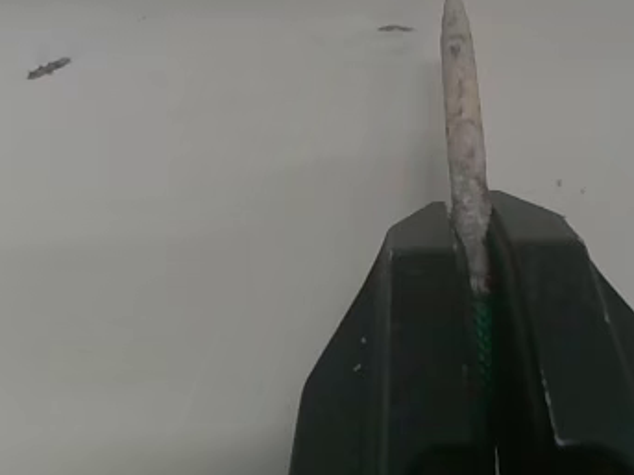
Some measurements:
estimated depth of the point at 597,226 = 10.6 cm
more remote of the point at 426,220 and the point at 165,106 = The point at 165,106
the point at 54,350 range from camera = 10.7 cm
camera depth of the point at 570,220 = 10.6 cm
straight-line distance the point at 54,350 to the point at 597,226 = 8.0 cm
